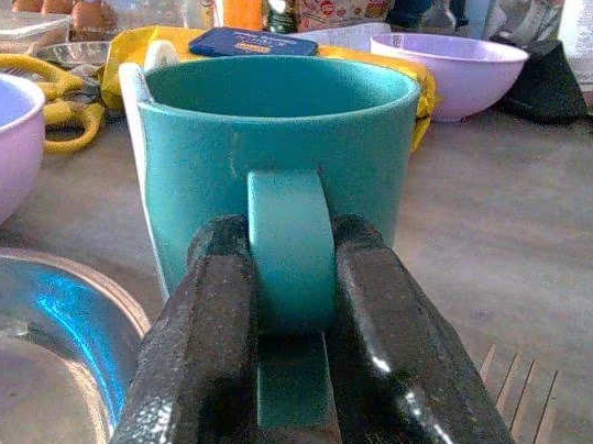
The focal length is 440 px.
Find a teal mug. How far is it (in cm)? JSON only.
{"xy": [292, 143], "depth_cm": 9.1}
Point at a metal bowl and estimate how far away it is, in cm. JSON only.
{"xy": [32, 336], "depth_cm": 15.1}
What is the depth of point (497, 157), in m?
0.332
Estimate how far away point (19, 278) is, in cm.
15.0
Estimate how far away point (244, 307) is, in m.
0.064
